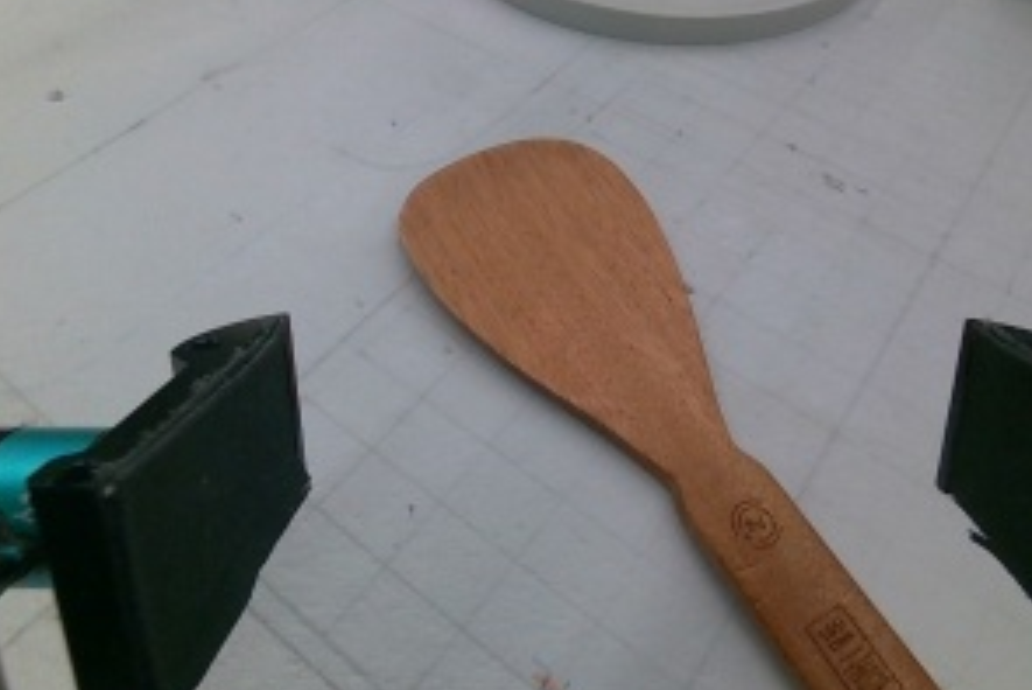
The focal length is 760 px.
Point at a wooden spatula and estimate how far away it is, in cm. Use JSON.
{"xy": [533, 236], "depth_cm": 23.4}
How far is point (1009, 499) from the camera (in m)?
0.086
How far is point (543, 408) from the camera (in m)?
0.206
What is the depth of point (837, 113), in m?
0.285
